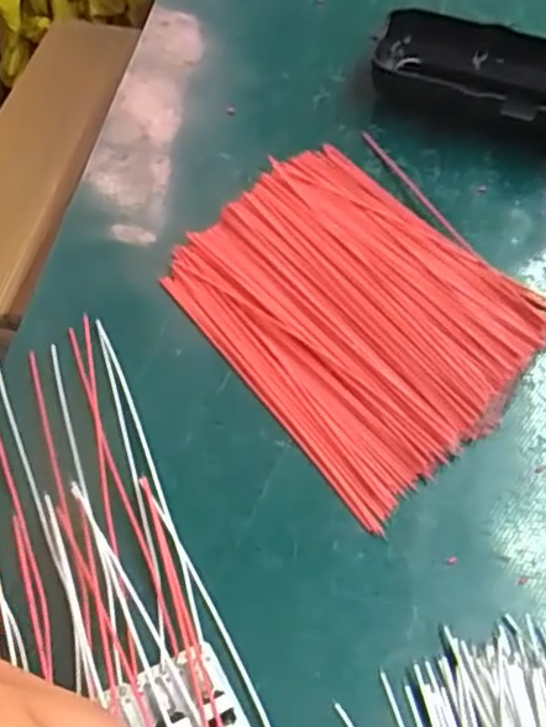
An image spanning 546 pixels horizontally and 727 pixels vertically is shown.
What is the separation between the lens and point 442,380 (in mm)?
306

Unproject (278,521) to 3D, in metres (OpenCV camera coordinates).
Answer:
(0.002, 0.060, 0.282)

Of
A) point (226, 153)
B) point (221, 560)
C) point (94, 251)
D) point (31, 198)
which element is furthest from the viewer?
point (31, 198)

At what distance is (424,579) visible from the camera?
27.5 cm

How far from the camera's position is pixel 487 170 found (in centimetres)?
38.4

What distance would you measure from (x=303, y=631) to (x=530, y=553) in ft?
0.297

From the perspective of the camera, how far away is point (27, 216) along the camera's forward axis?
626 mm

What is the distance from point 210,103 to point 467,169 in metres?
0.134

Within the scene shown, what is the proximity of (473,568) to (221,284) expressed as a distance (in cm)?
15.6

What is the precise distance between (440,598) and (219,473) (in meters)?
0.094

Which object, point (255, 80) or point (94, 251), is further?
point (255, 80)

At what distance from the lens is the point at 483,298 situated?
32.6cm

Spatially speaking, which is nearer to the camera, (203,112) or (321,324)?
(321,324)

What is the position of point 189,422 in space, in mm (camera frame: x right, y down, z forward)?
(-34, 24, 302)

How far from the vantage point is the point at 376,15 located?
43.5cm

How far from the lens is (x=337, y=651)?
259 mm

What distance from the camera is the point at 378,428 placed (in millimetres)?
300

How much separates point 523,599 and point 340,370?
4.36 inches

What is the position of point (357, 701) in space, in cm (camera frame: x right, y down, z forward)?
(2.9, 11.5, 25.0)

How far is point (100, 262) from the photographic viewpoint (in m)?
0.341

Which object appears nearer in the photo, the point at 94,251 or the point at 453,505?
the point at 453,505

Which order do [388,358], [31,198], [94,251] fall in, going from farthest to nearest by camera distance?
1. [31,198]
2. [94,251]
3. [388,358]

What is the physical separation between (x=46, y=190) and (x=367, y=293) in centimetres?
39.9
